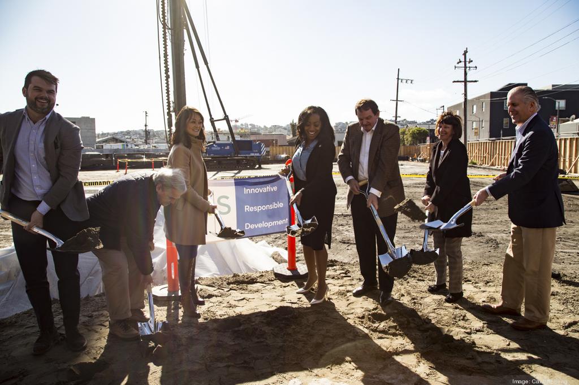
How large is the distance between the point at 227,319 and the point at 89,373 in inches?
45.2

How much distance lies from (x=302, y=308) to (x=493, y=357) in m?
1.59

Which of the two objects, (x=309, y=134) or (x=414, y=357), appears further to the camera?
(x=309, y=134)

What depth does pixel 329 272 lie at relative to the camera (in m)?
4.75

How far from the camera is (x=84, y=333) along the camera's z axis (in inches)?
125

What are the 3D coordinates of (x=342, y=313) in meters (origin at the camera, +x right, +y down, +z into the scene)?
(0.48, 1.09, 3.54)

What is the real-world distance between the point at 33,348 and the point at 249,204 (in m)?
2.53

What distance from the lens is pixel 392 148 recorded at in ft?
12.0

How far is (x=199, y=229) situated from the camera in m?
3.41

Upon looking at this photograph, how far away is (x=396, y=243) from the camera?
20.9ft

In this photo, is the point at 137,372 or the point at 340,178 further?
the point at 340,178

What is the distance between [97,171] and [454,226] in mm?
26572

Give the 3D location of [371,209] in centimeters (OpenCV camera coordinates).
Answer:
(75, 15, 359)

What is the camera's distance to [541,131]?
9.90ft

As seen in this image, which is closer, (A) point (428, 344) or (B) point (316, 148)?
(A) point (428, 344)

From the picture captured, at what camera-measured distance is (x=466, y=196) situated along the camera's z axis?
3715 millimetres

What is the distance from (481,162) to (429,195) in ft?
95.6

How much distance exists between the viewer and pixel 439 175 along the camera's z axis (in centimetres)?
382

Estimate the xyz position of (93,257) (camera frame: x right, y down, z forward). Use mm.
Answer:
(-2122, 705, 4250)

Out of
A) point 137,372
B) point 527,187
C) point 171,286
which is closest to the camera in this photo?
point 137,372

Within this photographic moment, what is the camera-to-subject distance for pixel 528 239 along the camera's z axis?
123 inches

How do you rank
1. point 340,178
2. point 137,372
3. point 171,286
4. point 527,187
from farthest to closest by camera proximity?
point 340,178 → point 171,286 → point 527,187 → point 137,372

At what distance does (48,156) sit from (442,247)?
3561mm
